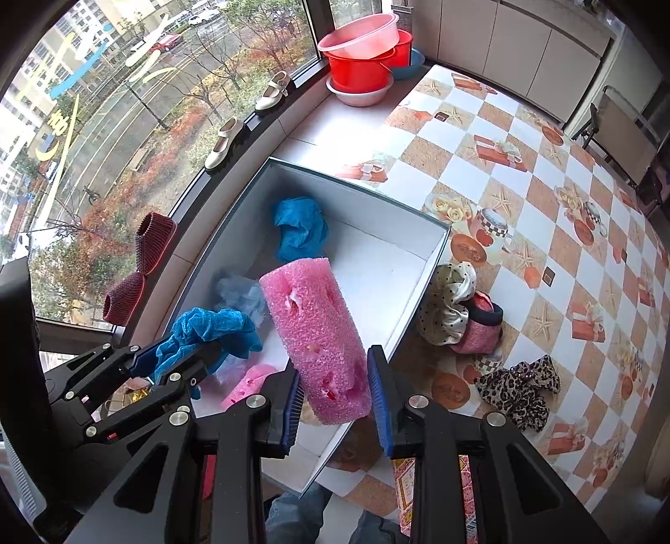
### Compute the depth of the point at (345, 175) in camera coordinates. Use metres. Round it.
About 0.34 m.

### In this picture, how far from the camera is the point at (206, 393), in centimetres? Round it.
About 27 cm.

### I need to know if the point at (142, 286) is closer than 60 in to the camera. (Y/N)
Y.

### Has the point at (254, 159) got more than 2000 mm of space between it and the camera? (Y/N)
N.

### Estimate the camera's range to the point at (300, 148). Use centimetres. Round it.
About 104 cm.

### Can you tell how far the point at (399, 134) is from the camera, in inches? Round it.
About 14 in.

